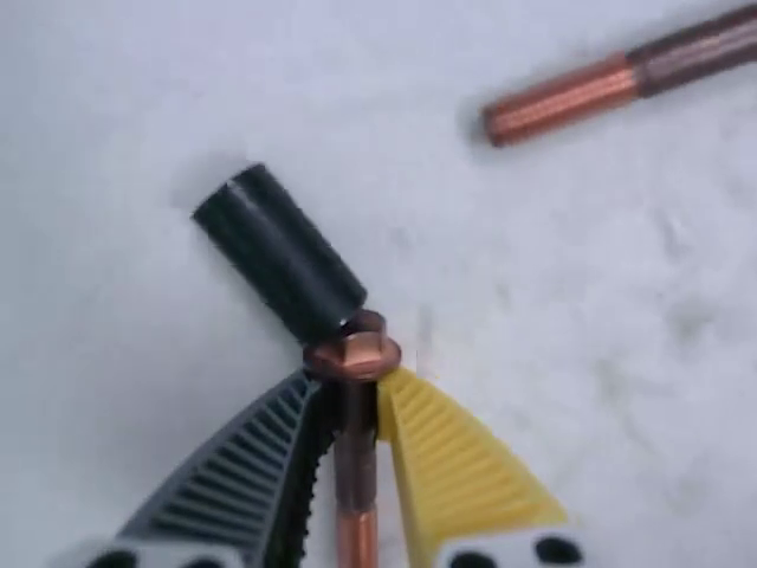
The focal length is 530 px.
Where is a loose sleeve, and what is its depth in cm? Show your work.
Location: (278, 251)
Edge pixels: (222, 184), (342, 324)
Apparent size = √((342 − 222)² + (324 − 184)²) = 184 px
Real size ≈ 3.8 cm
Distance = focal length × real size ÷ apparent size = 530 × 3.8 ÷ 184 = 10.9 cm
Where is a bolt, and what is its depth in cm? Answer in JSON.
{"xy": [353, 498], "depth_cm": 12.3}
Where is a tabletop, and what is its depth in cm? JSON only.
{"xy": [591, 297], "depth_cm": 12.3}
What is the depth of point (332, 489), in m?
0.13
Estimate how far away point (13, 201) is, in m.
0.12
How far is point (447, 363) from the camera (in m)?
0.13
